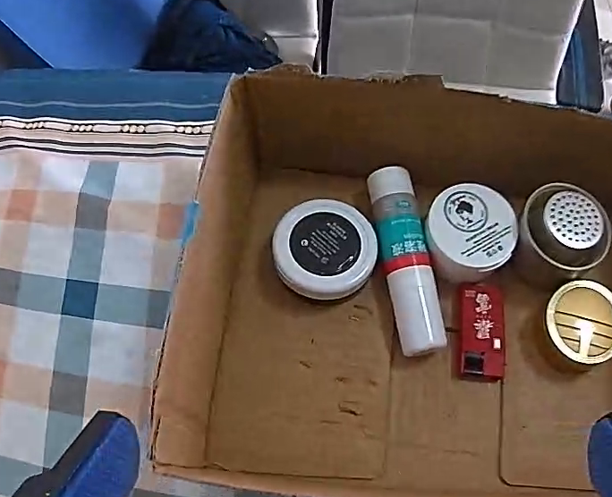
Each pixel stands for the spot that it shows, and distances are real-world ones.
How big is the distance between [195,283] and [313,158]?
0.523ft

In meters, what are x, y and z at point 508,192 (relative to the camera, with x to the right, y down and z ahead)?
(0.164, -0.046, 0.426)

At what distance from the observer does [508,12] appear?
0.750 meters

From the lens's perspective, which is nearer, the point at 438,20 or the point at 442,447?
the point at 442,447

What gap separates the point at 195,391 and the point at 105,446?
0.762 ft

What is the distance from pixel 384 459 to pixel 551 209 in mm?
210

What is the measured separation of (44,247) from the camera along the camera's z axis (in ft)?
1.390

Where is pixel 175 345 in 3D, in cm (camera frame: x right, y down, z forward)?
(-7.1, 5.2, 28.9)

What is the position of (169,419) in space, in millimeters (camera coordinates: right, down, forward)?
(-75, 92, 282)

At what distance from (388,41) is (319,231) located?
0.550m

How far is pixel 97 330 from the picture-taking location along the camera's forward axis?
39.5 cm

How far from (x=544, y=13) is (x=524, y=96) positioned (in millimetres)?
173

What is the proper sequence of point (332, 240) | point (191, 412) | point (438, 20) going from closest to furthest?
1. point (191, 412)
2. point (332, 240)
3. point (438, 20)

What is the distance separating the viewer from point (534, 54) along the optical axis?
0.806m

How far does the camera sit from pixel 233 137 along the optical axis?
35.9 centimetres

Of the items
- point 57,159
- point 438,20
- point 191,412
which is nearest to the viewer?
point 191,412

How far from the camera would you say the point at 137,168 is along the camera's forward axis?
45.2 cm

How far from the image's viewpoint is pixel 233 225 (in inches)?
15.17

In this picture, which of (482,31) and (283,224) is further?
(482,31)

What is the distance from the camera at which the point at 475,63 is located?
2.777 feet

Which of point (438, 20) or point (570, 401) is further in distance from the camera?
point (438, 20)

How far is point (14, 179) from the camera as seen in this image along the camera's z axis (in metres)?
0.451

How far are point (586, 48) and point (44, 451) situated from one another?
60.09 inches
